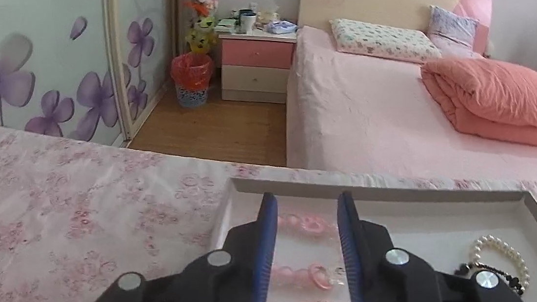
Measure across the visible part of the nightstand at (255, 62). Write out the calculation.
True span: about 45.3 cm
Opposite edges: (253, 101), (258, 30)
Span in the image = sqrt((258 - 253)^2 + (101 - 30)^2) = 71 px
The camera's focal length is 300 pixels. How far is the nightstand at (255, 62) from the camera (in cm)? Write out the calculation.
Distance from the camera = focal length * true span / span in the image = 300 * 45.3 / 71 = 191.4 cm
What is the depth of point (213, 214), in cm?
24.8
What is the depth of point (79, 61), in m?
0.935
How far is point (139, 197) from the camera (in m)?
0.247
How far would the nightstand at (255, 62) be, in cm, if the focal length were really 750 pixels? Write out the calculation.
Distance from the camera = focal length * true span / span in the image = 750 * 45.3 / 71 = 478.5 cm
